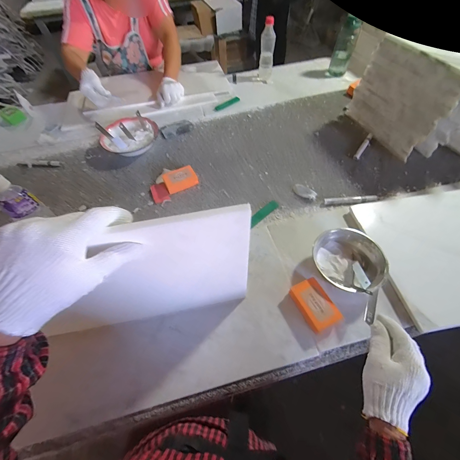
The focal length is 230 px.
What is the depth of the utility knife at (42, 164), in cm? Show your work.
Edges: (17, 163), (62, 164)
Physical span across the view: about 15.3 cm
Apparent span = sqrt((62 - 17)^2 + (164 - 163)^2) = 45 px
Distance = focal length * physical span / apparent span = 230 * 15.3 / 45 = 78.2 cm
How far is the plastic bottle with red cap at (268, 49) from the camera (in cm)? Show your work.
Edges: (270, 15), (265, 82)
Physical span across the view: about 28.2 cm
Apparent span = sqrt((270 - 265)^2 + (82 - 15)^2) = 67 px
Distance = focal length * physical span / apparent span = 230 * 28.2 / 67 = 96.8 cm
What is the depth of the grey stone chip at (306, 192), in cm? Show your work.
Edges: (292, 187), (317, 197)
Physical span across the view: about 7.6 cm
Apparent span = sqrt((317 - 292)^2 + (197 - 187)^2) = 27 px
Distance = focal length * physical span / apparent span = 230 * 7.6 / 27 = 64.7 cm
